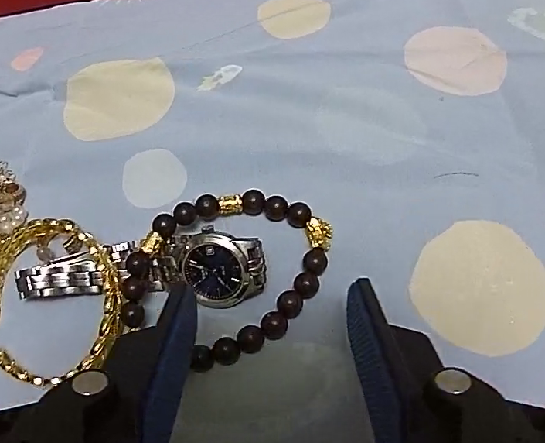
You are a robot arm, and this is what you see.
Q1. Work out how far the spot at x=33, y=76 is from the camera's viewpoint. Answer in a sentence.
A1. That's 0.205 m.

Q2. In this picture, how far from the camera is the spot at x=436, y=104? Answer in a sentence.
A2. That's 0.176 m.

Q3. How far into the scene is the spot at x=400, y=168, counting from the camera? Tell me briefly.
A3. 0.164 m or so.

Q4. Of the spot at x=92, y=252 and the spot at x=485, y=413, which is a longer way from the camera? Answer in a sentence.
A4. The spot at x=92, y=252, it's more distant.

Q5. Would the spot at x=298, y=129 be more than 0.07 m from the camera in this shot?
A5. Yes.

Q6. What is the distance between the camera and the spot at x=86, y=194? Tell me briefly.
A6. Depth: 0.170 m.

